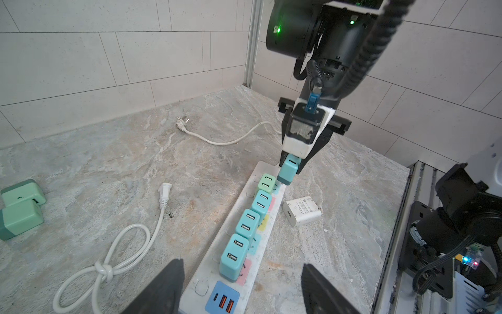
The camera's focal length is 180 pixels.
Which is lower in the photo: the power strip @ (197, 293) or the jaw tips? the power strip @ (197, 293)
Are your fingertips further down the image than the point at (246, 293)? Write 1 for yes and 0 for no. 0
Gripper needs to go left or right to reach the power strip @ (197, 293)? left
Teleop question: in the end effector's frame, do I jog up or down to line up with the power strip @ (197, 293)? down
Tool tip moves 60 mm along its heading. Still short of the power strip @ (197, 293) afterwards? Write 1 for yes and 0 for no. 1
